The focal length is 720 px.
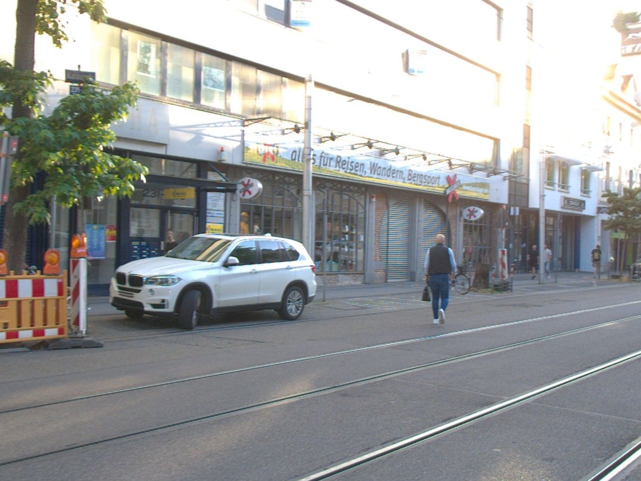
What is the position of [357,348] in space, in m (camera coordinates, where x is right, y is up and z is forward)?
(0.59, -1.65, 11.42)

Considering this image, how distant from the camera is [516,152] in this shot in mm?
38678

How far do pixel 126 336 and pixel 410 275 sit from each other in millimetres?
19271

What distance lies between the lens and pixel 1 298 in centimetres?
994

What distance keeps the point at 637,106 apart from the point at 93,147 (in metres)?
57.6

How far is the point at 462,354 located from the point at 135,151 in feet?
34.9

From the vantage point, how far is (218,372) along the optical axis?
9.16 m

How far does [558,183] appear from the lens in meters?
42.7

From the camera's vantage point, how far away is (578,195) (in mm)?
45492

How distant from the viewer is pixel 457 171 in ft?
105

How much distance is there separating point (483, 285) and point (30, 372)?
19.6 m

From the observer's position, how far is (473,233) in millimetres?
34786

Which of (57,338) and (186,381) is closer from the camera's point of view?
(186,381)

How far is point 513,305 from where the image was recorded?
2149 cm

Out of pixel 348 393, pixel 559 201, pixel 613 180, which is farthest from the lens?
pixel 613 180

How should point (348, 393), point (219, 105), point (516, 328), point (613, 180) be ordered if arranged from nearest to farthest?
1. point (348, 393)
2. point (516, 328)
3. point (219, 105)
4. point (613, 180)

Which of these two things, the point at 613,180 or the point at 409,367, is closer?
the point at 409,367

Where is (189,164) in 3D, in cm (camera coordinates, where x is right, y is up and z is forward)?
(-369, 204, 2009)

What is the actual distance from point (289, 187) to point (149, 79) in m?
6.54

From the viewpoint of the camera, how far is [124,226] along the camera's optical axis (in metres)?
18.4

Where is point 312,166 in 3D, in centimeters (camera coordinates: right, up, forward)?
(-24, 195, 1968)

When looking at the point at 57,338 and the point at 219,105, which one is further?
the point at 219,105

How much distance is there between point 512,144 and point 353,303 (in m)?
20.7
